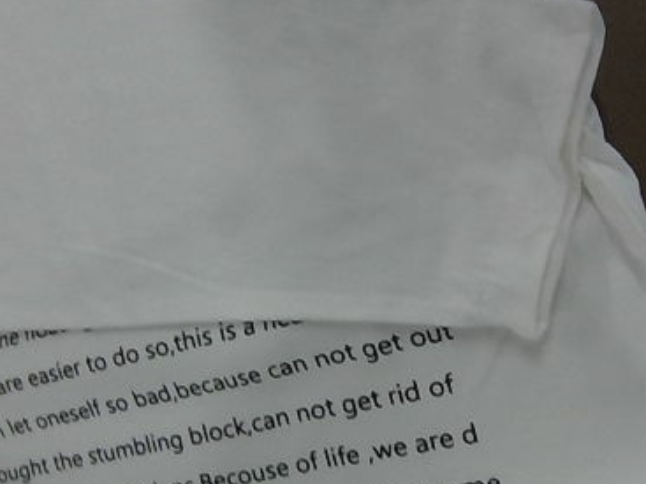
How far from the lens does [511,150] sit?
31.1 centimetres

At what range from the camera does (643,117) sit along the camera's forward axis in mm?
300

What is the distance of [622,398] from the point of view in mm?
296

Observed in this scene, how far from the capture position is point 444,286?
0.314 meters

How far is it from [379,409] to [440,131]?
0.112 meters

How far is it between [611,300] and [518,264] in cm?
3.8

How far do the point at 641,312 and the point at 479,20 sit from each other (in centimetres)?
12.8

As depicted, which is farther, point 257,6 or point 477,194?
point 257,6

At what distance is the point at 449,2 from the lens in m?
0.319

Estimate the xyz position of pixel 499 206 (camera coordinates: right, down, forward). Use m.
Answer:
(0.068, -0.014, 0.312)

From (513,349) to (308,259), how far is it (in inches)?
3.47

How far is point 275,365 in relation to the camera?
329mm

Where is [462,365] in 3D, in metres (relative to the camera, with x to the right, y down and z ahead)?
(0.054, 0.048, 0.311)

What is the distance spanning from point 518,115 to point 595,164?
1.39 inches

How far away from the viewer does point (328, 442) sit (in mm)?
321

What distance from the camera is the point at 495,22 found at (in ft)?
1.027

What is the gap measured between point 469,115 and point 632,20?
71mm

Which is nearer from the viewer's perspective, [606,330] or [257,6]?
[606,330]

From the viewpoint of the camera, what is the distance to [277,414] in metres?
0.327

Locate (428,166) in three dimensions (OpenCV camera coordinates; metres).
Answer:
(0.042, -0.030, 0.319)

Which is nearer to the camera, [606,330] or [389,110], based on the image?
[606,330]
